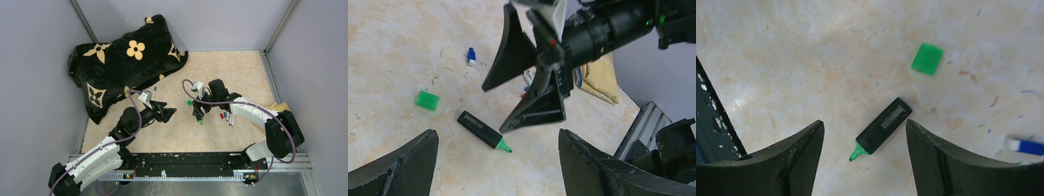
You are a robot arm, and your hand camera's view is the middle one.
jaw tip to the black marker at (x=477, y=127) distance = 24 cm
